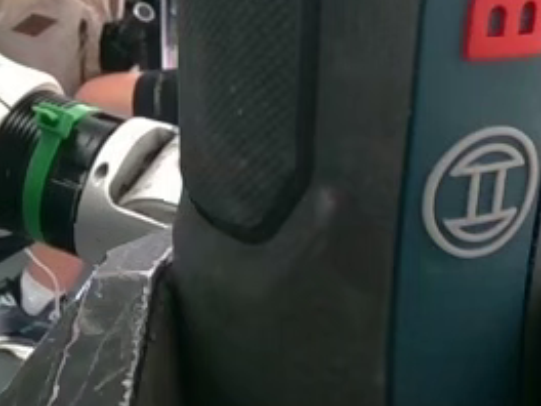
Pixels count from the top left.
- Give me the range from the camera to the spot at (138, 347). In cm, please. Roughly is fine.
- 7 centimeters
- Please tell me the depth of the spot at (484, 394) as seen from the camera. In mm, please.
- 74 millimeters
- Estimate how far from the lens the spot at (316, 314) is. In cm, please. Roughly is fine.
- 7 centimeters
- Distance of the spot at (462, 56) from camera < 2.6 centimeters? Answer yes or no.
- No
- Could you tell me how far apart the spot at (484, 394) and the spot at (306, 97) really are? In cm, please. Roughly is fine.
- 3 centimeters
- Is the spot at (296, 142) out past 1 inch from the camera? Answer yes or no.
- Yes
